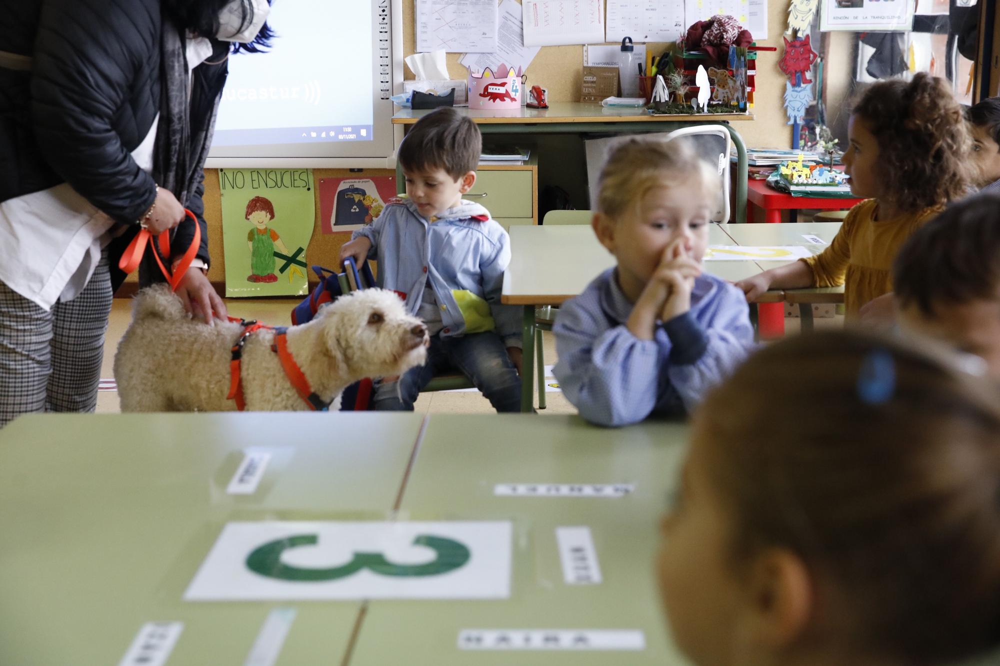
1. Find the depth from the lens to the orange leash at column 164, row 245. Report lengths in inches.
about 89.6 in
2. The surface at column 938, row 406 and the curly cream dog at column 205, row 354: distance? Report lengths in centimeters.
about 152.0 cm
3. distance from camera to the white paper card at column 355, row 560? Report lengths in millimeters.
about 1480 mm
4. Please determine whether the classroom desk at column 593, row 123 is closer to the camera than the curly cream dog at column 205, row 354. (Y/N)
N
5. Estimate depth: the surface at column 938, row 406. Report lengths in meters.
about 1.127 m
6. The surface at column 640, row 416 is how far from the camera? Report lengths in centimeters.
about 174.3 cm
